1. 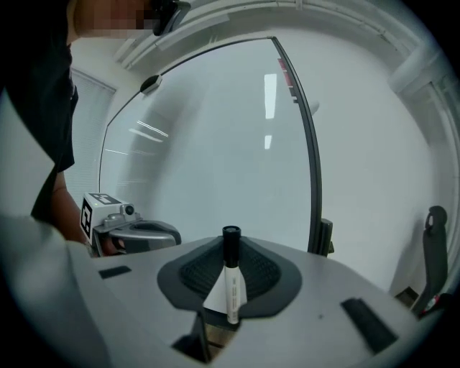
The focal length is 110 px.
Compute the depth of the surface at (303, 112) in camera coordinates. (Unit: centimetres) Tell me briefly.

Roughly 16.9cm from the viewpoint.

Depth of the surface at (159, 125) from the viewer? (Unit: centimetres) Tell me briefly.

That's 28.6cm.

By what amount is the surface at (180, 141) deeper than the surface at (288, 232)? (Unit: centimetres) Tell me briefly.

7.5cm.

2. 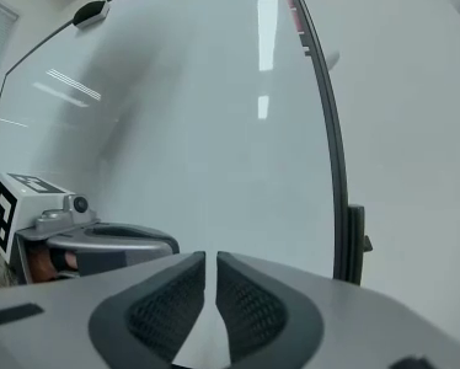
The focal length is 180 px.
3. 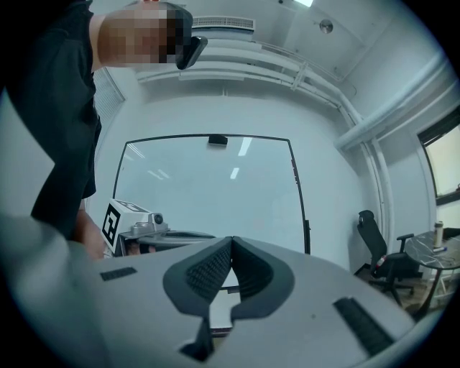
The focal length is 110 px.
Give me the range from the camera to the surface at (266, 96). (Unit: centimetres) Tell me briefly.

128.4cm, roughly.

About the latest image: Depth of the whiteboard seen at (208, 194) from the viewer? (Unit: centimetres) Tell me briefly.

The depth is 56.4cm.

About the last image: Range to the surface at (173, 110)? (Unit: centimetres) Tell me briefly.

Roughly 103.0cm.

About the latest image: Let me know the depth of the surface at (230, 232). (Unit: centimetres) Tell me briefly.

Roughly 53.2cm.

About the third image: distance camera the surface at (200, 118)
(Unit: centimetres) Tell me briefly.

It's roughly 102.6cm from the lens.

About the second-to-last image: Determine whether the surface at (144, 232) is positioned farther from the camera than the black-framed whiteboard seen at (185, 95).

No

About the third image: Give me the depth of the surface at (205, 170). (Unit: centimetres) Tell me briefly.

I'd estimate 59.5cm.

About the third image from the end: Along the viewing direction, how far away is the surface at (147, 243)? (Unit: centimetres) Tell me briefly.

Depth: 10.6cm.

